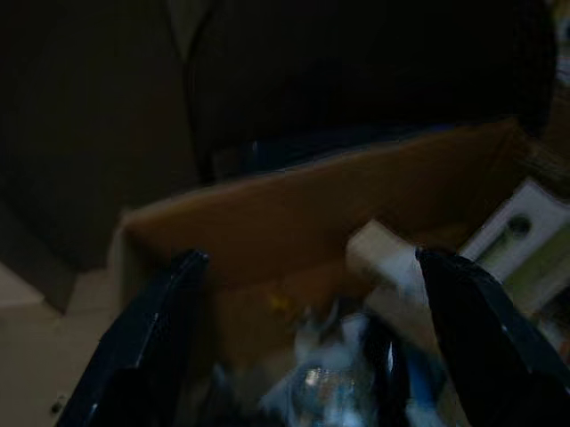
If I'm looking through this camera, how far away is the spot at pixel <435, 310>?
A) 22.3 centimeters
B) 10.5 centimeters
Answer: B
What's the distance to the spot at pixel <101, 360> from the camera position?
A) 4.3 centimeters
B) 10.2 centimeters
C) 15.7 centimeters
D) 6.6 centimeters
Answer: D
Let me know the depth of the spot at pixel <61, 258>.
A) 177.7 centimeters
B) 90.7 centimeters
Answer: B
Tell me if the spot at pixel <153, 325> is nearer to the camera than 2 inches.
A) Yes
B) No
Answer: B
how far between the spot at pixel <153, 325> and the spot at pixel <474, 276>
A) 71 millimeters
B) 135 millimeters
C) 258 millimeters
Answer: A
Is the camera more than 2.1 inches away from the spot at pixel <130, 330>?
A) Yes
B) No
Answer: A
